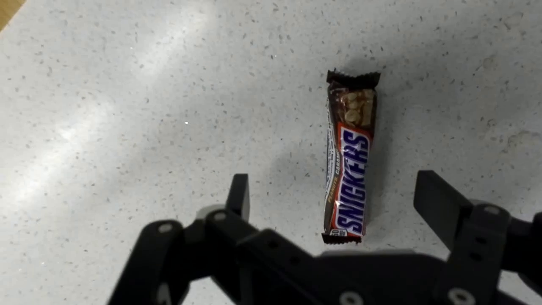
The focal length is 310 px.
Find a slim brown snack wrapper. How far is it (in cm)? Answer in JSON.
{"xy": [352, 102], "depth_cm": 19.4}
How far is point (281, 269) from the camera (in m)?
0.08
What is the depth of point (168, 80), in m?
0.22
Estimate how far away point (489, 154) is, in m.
0.23
